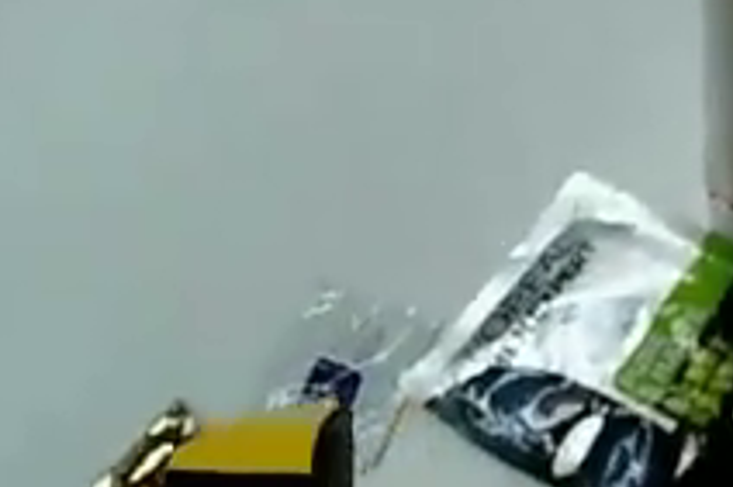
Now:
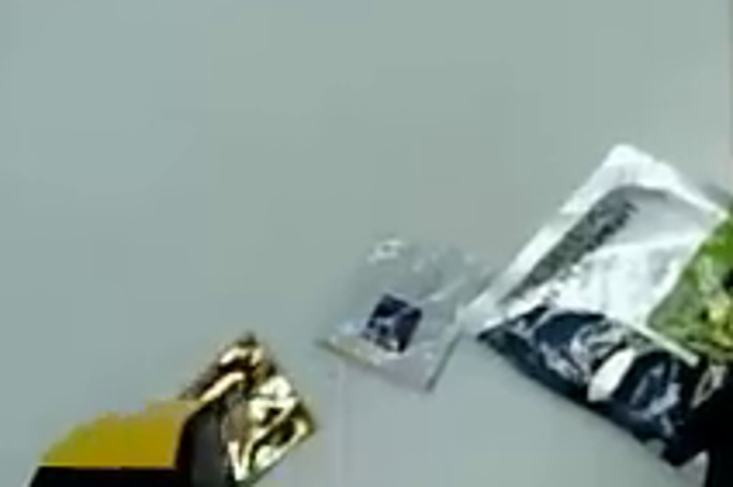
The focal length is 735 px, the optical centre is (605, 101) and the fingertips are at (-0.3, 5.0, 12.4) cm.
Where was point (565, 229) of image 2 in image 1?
[517, 276]
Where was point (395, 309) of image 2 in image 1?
[332, 373]
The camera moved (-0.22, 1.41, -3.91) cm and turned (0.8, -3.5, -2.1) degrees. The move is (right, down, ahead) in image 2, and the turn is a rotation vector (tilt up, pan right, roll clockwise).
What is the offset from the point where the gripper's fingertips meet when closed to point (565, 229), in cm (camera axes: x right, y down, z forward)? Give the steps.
Same point in image 1: (517, 276)
Lens distortion: small
Without the rotation = (517, 276) rotated by (-0.8, 3.5, 2.1) degrees = (556, 283)
Parallax in y = 283 - 229 = 54 px
Pixels from centre = 283 - 101 = 182 px
Depth = (focal length * move down - pixels from centre * move ahead) / parallax = (735 * 1.41 - 182 * (-3.91)) / 54 = (1036.35 - (-711.62)) / 54 = 1747.97 / 54 = 32.4 cm
Right of the camera = (x - centre x) * depth / focal length = (565 - 605) * 32.4 / 735 = -1.8 cm
Down from the camera = (y - centre y) * depth / focal length = (229 - 101) * 32.4 / 735 = 5.6 cm
Offset = (right, down, depth) - fingertips = (-1.8, 5.6, 32.4) - (-0.3, 5.0, 12.4) = (-1.5, 0.6, 20.0) cm
If I closed now, would that point be between the fingertips? no
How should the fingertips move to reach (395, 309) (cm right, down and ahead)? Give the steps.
Same point in image 1: (332, 373)
Lens distortion: too large to triangulate
Depth ≈ 29.6 cm
Right of the camera ≈ -8.9 cm
Down from the camera ≈ 8.9 cm
Offset = (right, down, depth) - fingertips = (-8.9, 8.9, 29.6) - (-0.3, 5.0, 12.4) = (-8.6, 3.9, 17.2) cm
If I closed now, would that point be between the fingertips? no
